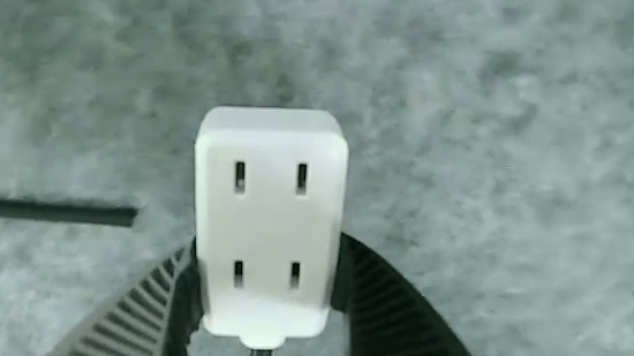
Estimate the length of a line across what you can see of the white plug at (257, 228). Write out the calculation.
Actual span ≈ 3.0 cm
Endpoints: (196, 228), (340, 228)
Span in the image = 340 − 196 = 144 px
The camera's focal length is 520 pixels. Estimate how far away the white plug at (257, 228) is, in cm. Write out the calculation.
Distance from the camera = focal length × actual span / span in the image = 520 × 3.0 / 144 = 10.8 cm
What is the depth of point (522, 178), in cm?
15.1
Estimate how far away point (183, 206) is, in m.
0.152
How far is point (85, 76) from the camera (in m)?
0.131
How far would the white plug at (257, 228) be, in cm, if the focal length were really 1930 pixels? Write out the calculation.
Distance from the camera = focal length × actual span / span in the image = 1930 × 3.0 / 144 = 40.2 cm
